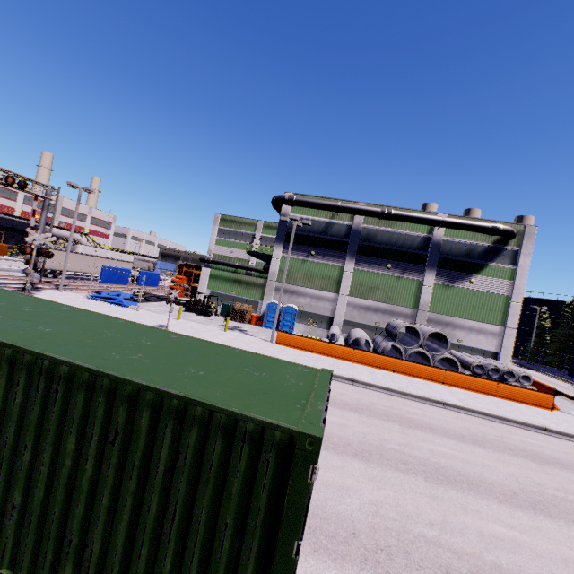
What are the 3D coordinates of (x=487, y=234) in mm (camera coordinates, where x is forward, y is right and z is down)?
(27141, 18956, -4962)

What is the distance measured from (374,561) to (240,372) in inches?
199

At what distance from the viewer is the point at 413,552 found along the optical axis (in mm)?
5840

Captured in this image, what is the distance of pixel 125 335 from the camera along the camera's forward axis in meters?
4.19

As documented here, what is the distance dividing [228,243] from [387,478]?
151 feet

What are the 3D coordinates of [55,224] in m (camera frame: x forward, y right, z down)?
(65.75, -53.11, -14.28)

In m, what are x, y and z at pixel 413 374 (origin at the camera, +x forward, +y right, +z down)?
(20.38, 9.01, 6.21)

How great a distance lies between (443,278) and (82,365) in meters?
31.5

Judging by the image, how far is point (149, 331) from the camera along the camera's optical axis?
187 inches

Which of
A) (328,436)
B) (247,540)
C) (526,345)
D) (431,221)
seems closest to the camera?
(247,540)

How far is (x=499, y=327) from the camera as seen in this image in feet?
91.1

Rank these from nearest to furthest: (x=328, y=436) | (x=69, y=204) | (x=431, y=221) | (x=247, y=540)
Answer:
1. (x=247, y=540)
2. (x=328, y=436)
3. (x=431, y=221)
4. (x=69, y=204)

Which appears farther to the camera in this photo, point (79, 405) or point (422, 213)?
point (422, 213)

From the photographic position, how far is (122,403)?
108 inches

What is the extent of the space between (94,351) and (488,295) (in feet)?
108

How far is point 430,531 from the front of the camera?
6.50 meters

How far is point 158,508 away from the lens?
2643 mm

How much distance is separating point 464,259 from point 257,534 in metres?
32.0

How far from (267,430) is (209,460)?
61cm

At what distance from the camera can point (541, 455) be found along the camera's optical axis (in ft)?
39.4

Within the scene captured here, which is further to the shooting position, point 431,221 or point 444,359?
point 431,221

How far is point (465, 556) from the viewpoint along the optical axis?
236 inches
